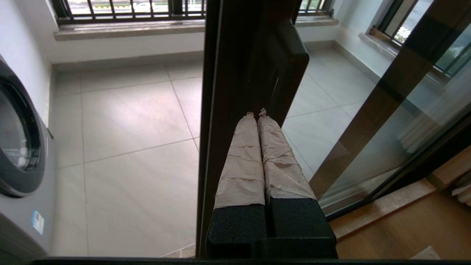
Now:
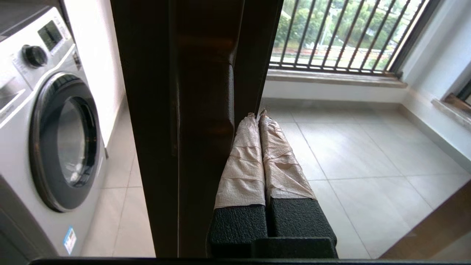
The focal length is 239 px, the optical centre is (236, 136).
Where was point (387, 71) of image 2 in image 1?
[320, 10]
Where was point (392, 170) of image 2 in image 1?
[329, 102]
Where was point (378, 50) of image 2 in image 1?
out of view
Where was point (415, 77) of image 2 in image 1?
[344, 14]
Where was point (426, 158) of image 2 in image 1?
[356, 87]
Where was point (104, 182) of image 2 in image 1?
[57, 163]
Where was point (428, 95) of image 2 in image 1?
[354, 30]
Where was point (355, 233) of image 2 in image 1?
[302, 161]
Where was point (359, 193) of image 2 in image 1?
[303, 127]
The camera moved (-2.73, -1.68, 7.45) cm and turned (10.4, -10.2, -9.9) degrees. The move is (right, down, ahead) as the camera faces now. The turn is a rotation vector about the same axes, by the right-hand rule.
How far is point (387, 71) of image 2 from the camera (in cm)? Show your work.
Match in image 1: (320, 10)
Lens distortion: small
Without the rotation = (320, 10) rotated by (-10.4, 10.2, 9.9) degrees = (381, 72)
Parallax in x = 381 − 387 = -6 px, too small to triangulate
Depth ≈ 233.0 cm
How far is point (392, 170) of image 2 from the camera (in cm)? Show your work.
Match in image 1: (329, 102)
Lens distortion: small
Without the rotation = (329, 102) rotated by (-10.4, 10.2, 9.9) degrees = (383, 166)
Parallax in x = 383 − 392 = -9 px, too small to triangulate
Depth ≈ 173.3 cm
